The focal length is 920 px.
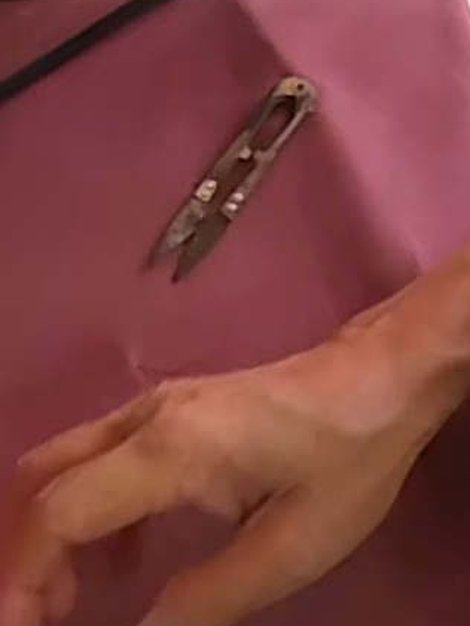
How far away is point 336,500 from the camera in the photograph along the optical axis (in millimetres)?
272

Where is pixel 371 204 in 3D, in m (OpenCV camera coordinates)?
(0.058, -0.047, 0.393)

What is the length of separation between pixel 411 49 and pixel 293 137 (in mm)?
70

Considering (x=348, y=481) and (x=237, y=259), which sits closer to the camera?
(x=348, y=481)

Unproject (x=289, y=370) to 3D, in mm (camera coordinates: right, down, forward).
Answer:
(17, 18, 295)

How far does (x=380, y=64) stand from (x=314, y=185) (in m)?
0.064

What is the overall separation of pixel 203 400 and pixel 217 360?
0.096 metres

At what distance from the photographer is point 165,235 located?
383 mm

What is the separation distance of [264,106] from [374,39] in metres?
0.059

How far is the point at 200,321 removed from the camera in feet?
1.241

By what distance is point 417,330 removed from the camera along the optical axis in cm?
29.8

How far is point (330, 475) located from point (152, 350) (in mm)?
121

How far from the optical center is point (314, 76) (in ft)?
1.297

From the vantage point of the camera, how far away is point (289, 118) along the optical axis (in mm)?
392

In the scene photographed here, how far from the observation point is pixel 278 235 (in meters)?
0.387

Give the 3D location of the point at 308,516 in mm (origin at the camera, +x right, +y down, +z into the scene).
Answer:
(21, 57, 270)

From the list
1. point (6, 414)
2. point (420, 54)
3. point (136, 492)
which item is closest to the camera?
point (136, 492)

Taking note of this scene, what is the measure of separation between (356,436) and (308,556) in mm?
36

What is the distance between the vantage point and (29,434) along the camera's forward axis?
36.3 cm

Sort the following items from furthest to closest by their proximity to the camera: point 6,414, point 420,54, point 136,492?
point 420,54 → point 6,414 → point 136,492

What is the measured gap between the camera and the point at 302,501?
0.888 feet

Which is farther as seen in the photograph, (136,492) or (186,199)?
(186,199)

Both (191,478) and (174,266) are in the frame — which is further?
(174,266)
